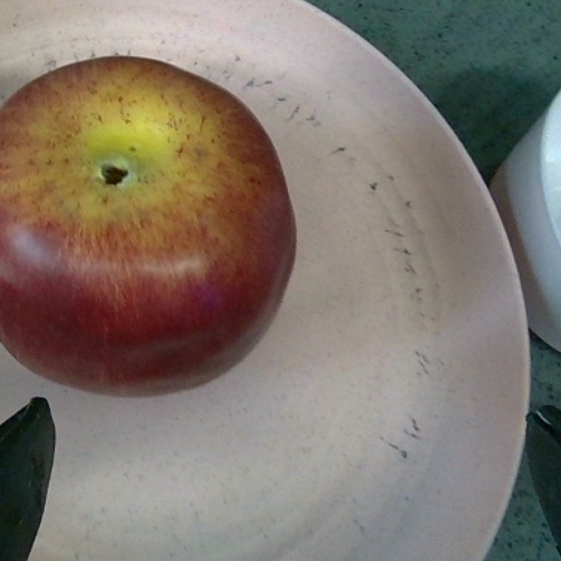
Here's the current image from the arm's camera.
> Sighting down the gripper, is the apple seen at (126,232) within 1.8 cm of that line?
no
